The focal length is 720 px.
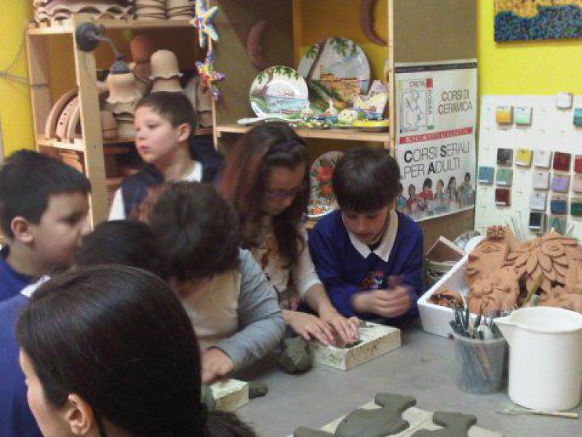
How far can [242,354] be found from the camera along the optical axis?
1.27m

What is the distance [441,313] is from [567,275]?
0.84 ft

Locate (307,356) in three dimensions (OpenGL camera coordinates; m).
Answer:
(0.03, -0.25, -1.30)

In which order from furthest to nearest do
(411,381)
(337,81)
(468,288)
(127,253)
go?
1. (337,81)
2. (468,288)
3. (411,381)
4. (127,253)

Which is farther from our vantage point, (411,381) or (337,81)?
(337,81)

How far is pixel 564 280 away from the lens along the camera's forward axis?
4.59ft

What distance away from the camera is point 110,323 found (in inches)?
25.0

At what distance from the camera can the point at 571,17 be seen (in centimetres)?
168

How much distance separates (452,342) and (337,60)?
3.41 ft

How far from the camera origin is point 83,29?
84.0 inches

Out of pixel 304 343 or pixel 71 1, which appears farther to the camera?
pixel 71 1

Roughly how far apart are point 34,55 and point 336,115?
3.89ft

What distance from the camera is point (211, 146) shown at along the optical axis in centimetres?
201

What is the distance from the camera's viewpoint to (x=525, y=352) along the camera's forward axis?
115cm

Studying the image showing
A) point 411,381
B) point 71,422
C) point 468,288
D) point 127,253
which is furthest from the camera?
point 468,288

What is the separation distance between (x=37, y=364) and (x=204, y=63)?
1.57 metres

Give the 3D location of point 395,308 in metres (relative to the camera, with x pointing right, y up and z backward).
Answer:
(0.21, -0.18, -1.47)

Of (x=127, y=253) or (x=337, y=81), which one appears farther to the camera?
(x=337, y=81)

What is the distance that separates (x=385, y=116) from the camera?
1.88 meters

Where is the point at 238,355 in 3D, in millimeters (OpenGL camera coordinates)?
(-91, -241, -1259)

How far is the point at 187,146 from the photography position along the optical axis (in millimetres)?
1918

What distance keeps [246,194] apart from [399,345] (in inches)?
17.0

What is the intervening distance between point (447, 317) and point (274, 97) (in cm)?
98
